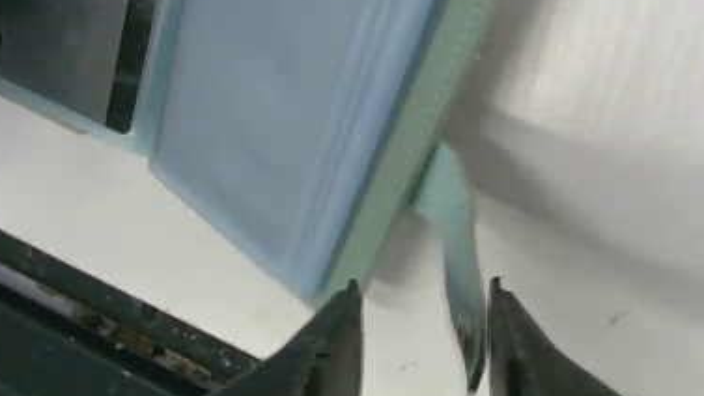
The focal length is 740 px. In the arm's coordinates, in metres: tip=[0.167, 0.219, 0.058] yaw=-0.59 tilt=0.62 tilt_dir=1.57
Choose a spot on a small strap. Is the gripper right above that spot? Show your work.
Small strap: pixel (443, 198)
Spot straight below the gripper: (495, 230)
Error right in the picture ≈ -0.006 m
Error up in the picture ≈ 0.015 m
Picture right, in the arm's axes = (cos(yaw), sin(yaw)) = (cos(-0.59), sin(-0.59)) = (0.831, -0.556)
Picture up, in the arm's axes = (-sin(yaw), cos(yaw)) = (0.556, 0.831)
Move = error right · picture right + error up · picture up = -0.006 · (0.831, -0.556) + 0.015 · (0.556, 0.831) = (0.003, 0.016) m
New position = tip + move = (0.167, 0.219) + (0.003, 0.016) = (0.170, 0.235) m
Distance to move = √(0.003² + 0.016²) = 0.016 m
Lined up (within 0.02 m)? 0.016 < 0.02, so yes
